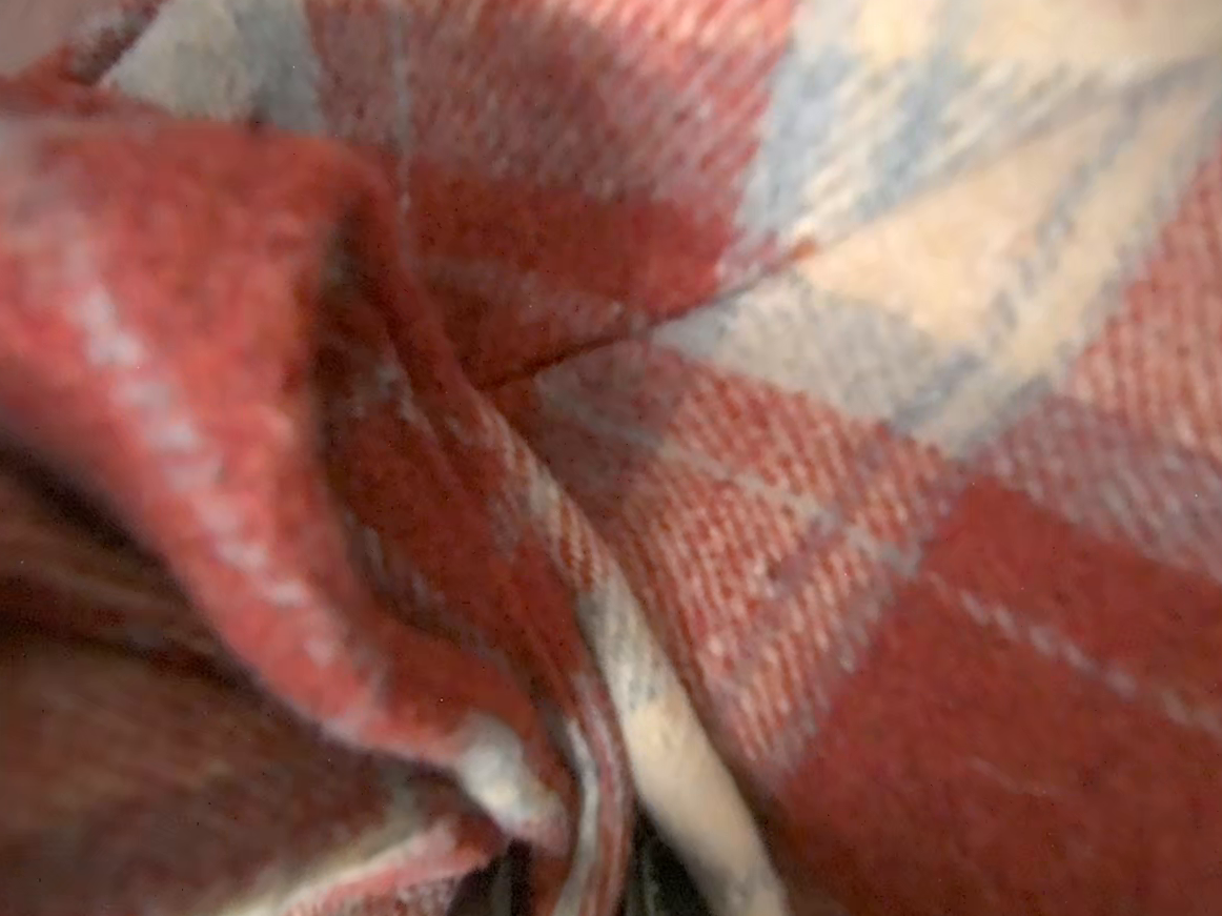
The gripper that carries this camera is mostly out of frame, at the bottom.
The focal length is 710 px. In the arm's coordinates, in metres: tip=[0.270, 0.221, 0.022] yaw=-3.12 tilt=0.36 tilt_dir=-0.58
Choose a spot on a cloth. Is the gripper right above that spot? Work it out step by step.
Cloth: at (813, 353)
Where the gripper would land: (595, 881)
Offset right in the image ≈ 0.022 m
Offset up in the image ≈ 0.067 m
Image right, in the arm's axes = (cos(yaw), sin(yaw)) = (cos(-3.12), sin(-3.12)) = (-1.000, -0.022)
Image up, in the arm's axes = (-sin(yaw), cos(yaw)) = (0.022, -1.000)
Move = offset right * image right + offset up * image up = 0.022 * (-1.000, -0.022) + 0.067 * (0.022, -1.000) = (-0.021, -0.067) m
New position = tip + move = (0.270, 0.221) + (-0.021, -0.067) = (0.249, 0.154) m
Length of the move = sqrt((-0.021)^2 + (-0.067)^2) = 0.070 m
Lined up (within 0.02 m)? 0.070 >= 0.02, so no
